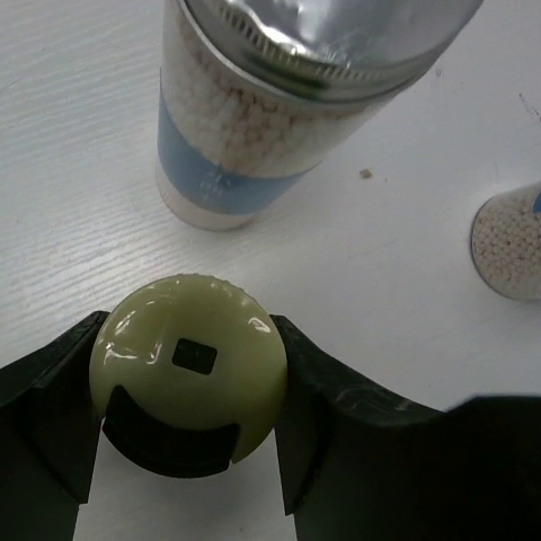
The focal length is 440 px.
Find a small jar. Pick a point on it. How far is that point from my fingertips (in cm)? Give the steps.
Where the fingertips would meet: at (189, 324), depth ≈ 14.9 cm
Small jar: at (523, 228), depth ≈ 20.1 cm
Forward = object depth - fingertip depth = 20.1 - 14.9 = 5.2 cm
Right of the fingertips ≈ 15.1 cm
Down from the fingertips ≈ -3.8 cm
Distance = √(forward² + right² + down²) = √(5.2² + 15.1² + (-3.8)²) = 16.4 cm
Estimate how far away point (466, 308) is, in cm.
23.1
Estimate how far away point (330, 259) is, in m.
0.224
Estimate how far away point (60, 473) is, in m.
0.095
